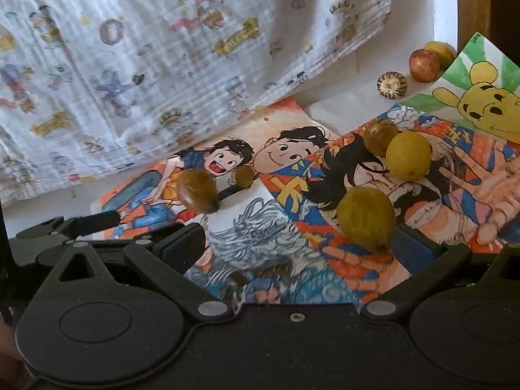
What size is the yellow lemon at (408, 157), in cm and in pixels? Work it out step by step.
True size ≈ 5.7 cm
Edges: (404, 180), (413, 131)
Size in pixels = √((413 - 404)² + (180 - 131)²) = 50 px
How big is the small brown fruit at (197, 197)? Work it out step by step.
True size ≈ 5.3 cm
Edges: (197, 169), (197, 213)
Size in pixels = 213 - 169 = 44 px
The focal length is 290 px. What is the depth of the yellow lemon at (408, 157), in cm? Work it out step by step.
Depth = focal length · true size / size in pixels = 290 · 5.7 / 50 = 33.1 cm
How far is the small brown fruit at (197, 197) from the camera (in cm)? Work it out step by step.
Depth = focal length · true size / size in pixels = 290 · 5.3 / 44 = 34.9 cm
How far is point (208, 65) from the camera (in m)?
0.36
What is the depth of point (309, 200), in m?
0.34
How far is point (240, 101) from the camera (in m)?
0.42
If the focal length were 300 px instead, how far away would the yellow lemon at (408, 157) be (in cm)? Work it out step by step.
Depth = focal length · true size / size in pixels = 300 · 5.7 / 50 = 34.2 cm
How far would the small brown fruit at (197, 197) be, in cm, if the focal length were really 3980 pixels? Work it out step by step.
Depth = focal length · true size / size in pixels = 3980 · 5.3 / 44 = 479.4 cm
